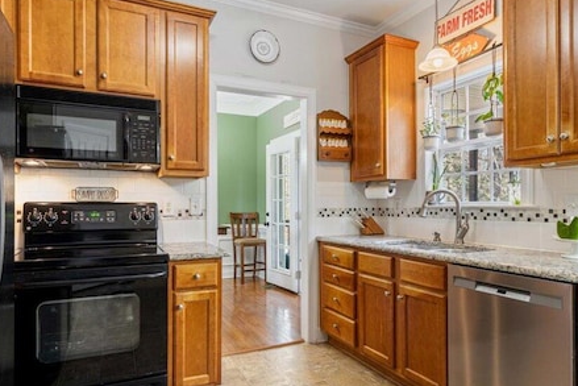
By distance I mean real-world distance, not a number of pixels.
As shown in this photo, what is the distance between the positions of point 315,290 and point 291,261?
6.15ft

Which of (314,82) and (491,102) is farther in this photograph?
(314,82)

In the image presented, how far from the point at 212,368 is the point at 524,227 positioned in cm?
212

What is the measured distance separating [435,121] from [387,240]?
1004 millimetres

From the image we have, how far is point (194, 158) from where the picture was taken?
2745mm

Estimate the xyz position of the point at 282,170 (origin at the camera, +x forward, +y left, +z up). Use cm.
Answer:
(605, 9, 33)

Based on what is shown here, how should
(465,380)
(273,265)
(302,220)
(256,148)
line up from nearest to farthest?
1. (465,380)
2. (302,220)
3. (273,265)
4. (256,148)

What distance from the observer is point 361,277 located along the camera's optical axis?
2.90 m

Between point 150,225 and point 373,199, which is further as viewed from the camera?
point 373,199

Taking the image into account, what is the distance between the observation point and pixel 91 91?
248cm

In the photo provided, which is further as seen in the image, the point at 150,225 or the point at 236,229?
the point at 236,229

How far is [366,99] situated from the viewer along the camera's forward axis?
11.3 ft

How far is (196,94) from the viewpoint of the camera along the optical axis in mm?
2754

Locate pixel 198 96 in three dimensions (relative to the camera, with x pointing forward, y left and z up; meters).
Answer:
(2.76, 0.61, 0.65)

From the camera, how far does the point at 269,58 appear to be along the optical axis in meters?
3.40

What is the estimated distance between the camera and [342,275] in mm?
3125

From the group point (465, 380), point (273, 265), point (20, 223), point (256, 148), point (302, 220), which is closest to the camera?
point (465, 380)

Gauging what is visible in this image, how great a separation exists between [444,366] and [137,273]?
1781 millimetres

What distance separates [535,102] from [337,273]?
182cm

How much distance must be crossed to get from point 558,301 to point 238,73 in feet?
8.70

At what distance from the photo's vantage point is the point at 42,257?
83.5 inches

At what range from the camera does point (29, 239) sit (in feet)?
7.63

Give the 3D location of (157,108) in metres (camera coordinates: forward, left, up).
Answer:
(2.60, 0.84, 0.53)
